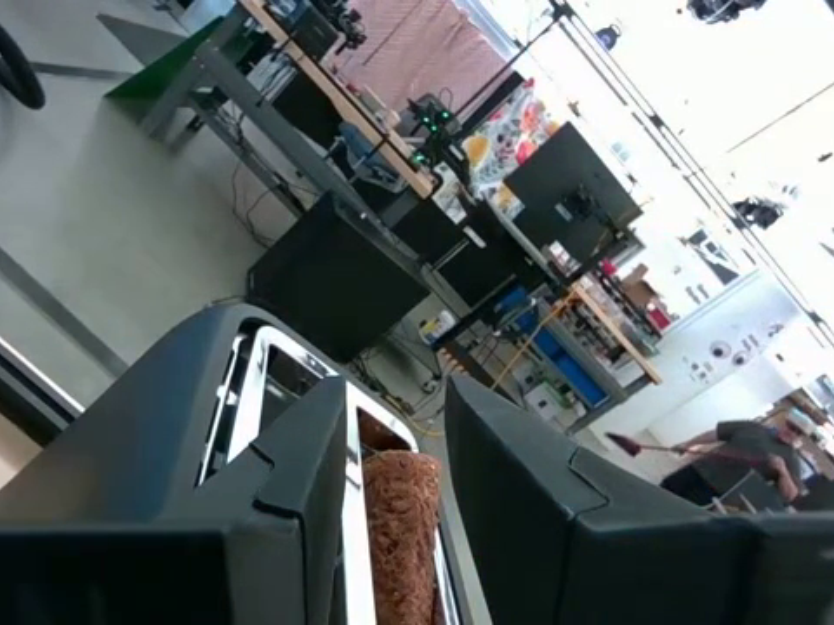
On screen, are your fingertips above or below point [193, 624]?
Above.
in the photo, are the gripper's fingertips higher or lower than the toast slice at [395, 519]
Higher.
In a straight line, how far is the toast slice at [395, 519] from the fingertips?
About 10.5 centimeters.
